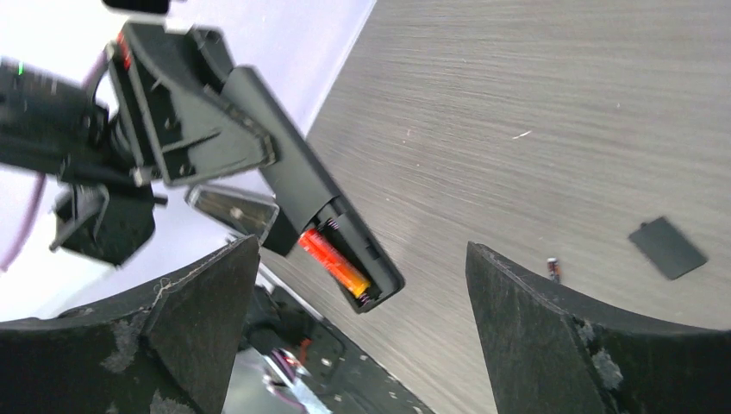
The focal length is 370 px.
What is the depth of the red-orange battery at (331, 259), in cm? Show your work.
Real span ≈ 4.3 cm
Opposite edges: (303, 233), (364, 291)
Span in pixels = sqrt((364 - 303)^2 + (291 - 233)^2) = 84 px
Depth = focal length * real span / span in pixels = 370 * 4.3 / 84 = 18.9 cm
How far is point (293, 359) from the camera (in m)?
0.61
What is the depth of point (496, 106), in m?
0.54
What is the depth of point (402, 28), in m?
0.72
